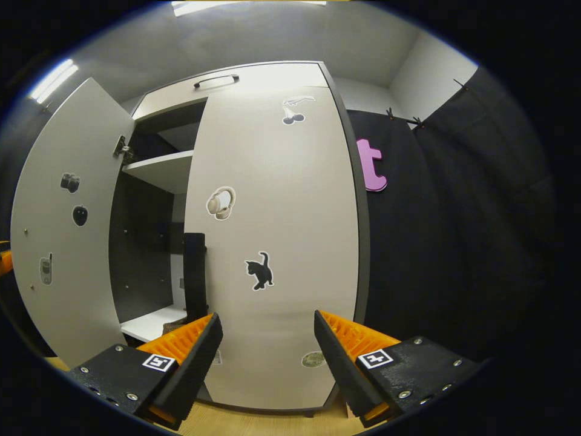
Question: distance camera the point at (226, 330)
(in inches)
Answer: 9.3

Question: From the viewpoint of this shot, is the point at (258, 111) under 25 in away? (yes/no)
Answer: Yes

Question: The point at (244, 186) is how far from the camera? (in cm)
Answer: 27.5

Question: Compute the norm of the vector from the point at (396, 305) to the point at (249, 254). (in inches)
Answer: 27.3

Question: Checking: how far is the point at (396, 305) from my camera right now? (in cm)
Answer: 61.5

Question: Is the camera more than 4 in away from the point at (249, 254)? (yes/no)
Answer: Yes

